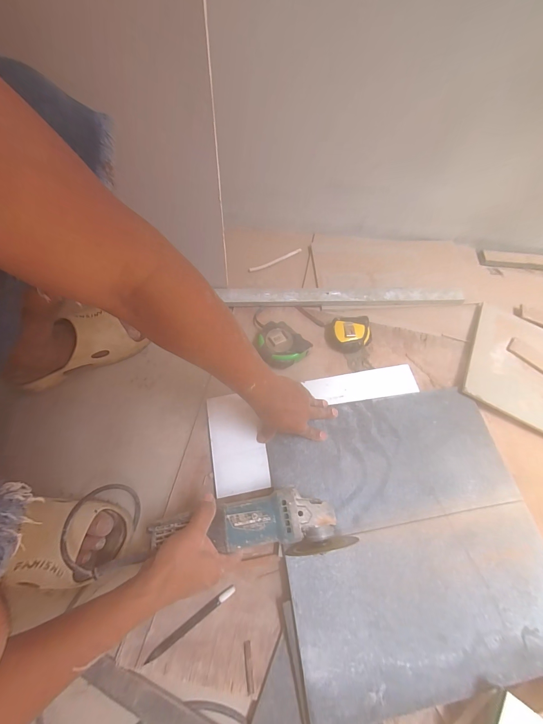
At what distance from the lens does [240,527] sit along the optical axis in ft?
1.216

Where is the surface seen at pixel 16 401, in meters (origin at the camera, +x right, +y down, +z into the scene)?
(-0.437, 0.068, 0.497)

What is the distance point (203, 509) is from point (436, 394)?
0.448 meters

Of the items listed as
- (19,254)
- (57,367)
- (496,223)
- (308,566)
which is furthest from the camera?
(496,223)

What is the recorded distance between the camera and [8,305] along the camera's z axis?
31.6 cm

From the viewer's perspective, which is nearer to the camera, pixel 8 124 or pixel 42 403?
pixel 8 124

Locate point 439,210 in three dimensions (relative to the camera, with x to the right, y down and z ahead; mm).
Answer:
(377, -340, 649)

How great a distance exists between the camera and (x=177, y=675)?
0.383 m

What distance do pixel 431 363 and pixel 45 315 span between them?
2.182 feet

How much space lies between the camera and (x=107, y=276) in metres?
0.199

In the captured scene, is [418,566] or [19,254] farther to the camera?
[418,566]

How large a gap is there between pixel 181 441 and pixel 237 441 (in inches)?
3.90

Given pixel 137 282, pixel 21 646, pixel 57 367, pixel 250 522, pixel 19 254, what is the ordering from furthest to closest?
pixel 57 367 > pixel 250 522 > pixel 21 646 > pixel 137 282 > pixel 19 254

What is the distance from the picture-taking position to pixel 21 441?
0.474 metres

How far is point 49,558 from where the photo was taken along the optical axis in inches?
15.20

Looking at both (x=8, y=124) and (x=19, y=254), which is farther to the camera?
(x=19, y=254)

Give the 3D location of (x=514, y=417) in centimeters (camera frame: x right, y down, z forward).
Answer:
(43.0, 9.8, 51.2)

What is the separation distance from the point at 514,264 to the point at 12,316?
1.010 metres

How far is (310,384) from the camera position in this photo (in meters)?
0.545

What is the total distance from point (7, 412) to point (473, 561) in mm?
768

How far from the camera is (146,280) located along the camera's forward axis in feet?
0.702

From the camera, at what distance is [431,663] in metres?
0.372

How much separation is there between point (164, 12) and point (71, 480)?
1.938ft
